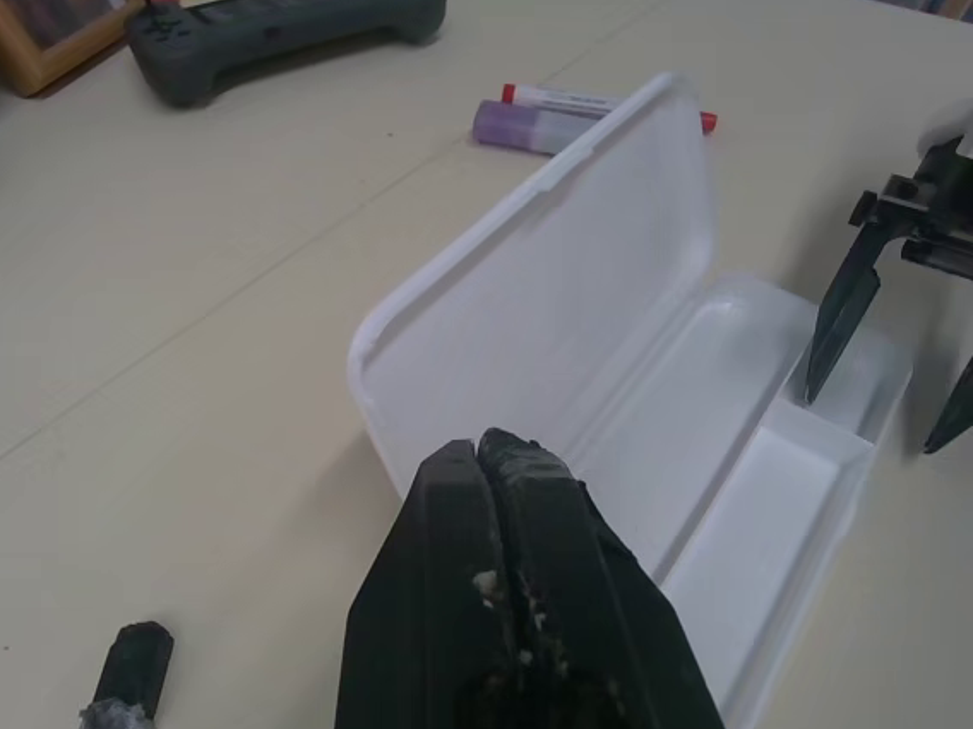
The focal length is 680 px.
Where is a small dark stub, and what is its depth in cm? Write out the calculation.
Location: (125, 690)
Opposite edges: (96, 688), (158, 701)
Span in pixels = √((158 - 96)² + (701 - 688)²) = 63 px
True span ≈ 1.8 cm
Distance = focal length × true span / span in pixels = 680 × 1.8 / 63 = 19.4 cm
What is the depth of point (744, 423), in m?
0.26
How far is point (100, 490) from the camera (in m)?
0.25
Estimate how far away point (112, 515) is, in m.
0.24
